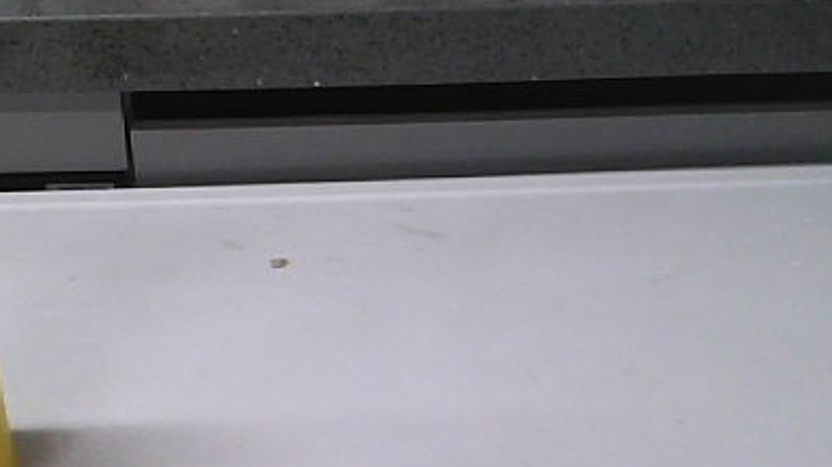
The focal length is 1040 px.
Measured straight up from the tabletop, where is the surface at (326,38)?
It's 0.083 metres up.
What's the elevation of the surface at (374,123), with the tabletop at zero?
It's 0.030 metres up.
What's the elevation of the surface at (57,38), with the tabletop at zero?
Its height is 0.086 metres.
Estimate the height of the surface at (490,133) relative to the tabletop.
Its height is 0.022 metres.
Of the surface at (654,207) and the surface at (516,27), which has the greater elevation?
The surface at (516,27) is higher.
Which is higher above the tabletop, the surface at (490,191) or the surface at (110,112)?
The surface at (110,112) is higher.
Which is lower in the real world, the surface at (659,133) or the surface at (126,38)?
It's the surface at (659,133).
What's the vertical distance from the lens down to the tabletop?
The camera is at 0.240 metres.
